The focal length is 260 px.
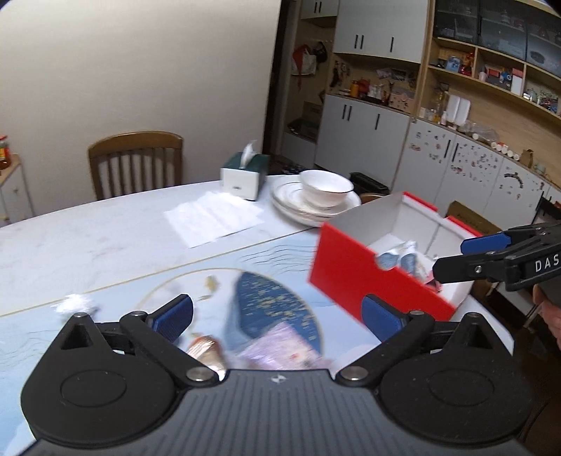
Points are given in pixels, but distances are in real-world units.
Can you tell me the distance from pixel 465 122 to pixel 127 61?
2295 mm

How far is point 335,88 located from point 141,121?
2.17 metres

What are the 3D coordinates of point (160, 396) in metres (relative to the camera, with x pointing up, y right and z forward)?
(-0.037, -0.027, 0.048)

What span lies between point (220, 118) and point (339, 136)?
5.163 feet

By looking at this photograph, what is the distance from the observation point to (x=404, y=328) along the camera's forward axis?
8.1 centimetres

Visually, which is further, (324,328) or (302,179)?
(302,179)

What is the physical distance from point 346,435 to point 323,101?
9.520ft

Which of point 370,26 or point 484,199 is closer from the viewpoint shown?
point 484,199

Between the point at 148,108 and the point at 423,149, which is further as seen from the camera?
the point at 423,149

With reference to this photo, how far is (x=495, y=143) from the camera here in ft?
4.32

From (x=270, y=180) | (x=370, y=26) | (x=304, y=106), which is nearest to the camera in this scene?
(x=270, y=180)

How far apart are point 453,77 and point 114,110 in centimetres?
232.0

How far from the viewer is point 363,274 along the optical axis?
32.4cm

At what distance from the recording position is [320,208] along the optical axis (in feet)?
1.80

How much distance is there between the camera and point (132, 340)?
75 mm

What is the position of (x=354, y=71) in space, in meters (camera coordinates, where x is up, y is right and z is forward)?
(1.779, 0.844, 2.401)

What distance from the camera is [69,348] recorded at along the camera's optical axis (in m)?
0.06

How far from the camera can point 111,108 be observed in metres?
0.89

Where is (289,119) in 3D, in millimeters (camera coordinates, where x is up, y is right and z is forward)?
(1430, 141, 3063)

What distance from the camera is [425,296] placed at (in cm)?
25.9

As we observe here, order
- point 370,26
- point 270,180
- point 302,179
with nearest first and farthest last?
point 302,179 < point 270,180 < point 370,26

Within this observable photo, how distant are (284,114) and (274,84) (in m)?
0.42

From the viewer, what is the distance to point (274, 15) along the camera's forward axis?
103.4 cm
